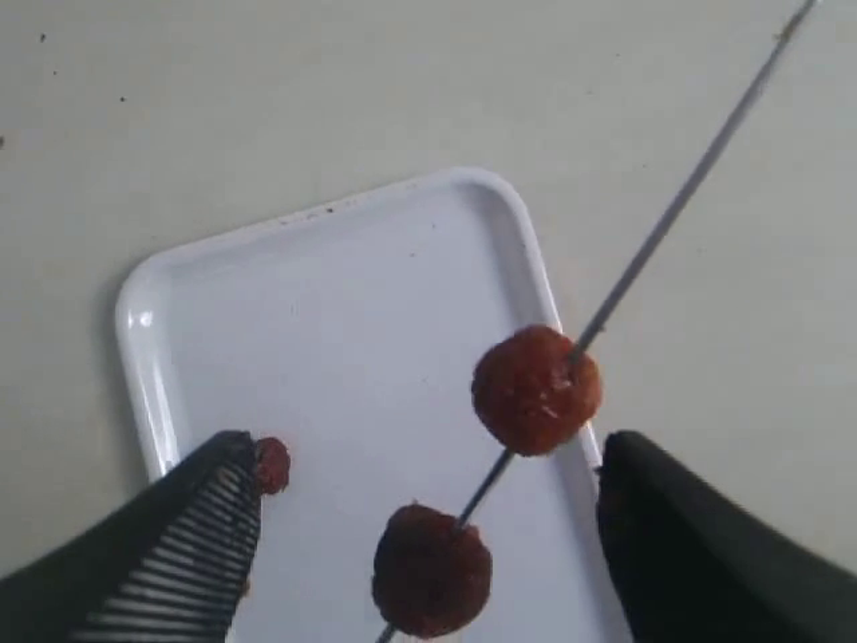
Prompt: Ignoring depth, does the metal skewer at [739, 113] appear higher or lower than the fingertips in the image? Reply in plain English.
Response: The metal skewer at [739, 113] is higher in the image.

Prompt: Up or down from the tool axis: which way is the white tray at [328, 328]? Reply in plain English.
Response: In the gripper frame, pointing straight at the white tray at [328, 328] requires the gripper to move down.

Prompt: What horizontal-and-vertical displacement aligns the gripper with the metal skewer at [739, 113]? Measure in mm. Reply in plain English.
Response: Roughly 138 mm to the right and 47 mm up.

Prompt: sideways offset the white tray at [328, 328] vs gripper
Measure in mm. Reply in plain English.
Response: It's 44 mm to the left.

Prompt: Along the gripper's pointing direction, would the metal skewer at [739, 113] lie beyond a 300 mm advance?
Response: No.

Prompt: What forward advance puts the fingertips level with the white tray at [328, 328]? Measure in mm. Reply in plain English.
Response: 177 mm more.

